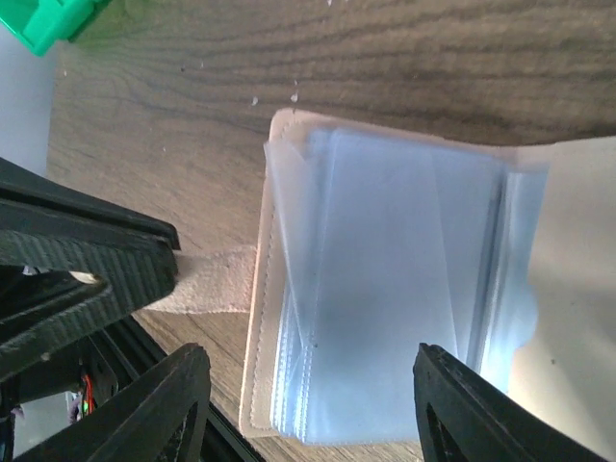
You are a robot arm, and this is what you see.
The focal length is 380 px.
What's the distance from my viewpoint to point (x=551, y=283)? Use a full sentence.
Point (x=551, y=283) sits 11.3 centimeters from the camera.
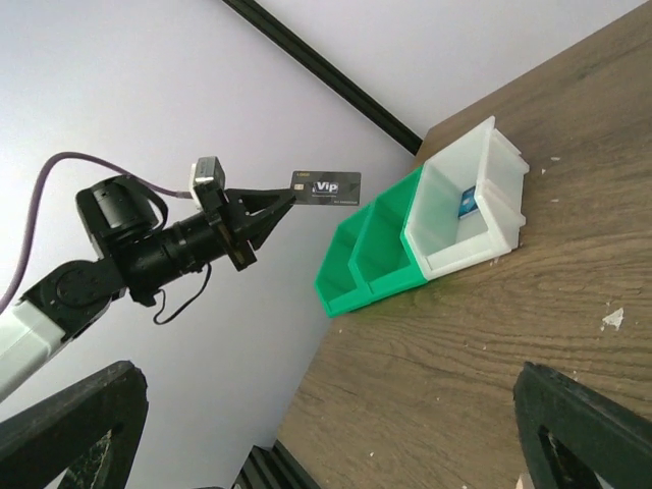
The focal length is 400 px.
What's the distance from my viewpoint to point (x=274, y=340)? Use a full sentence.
Point (x=274, y=340) sits 76.3 centimeters from the camera.
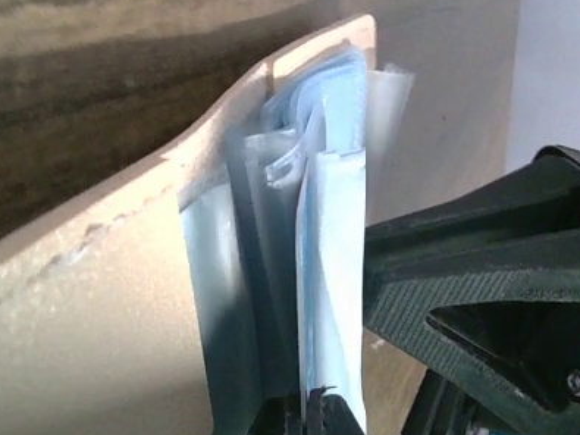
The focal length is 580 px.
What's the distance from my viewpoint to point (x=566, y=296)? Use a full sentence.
Point (x=566, y=296) sits 13.0 centimeters from the camera.
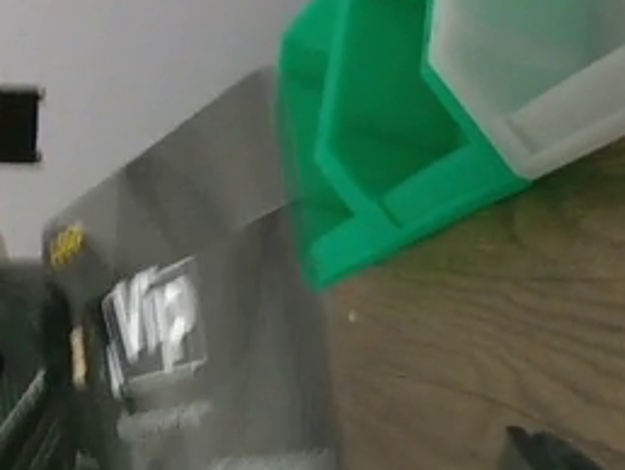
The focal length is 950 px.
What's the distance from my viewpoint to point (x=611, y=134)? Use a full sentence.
Point (x=611, y=134) sits 36.8 centimeters from the camera.
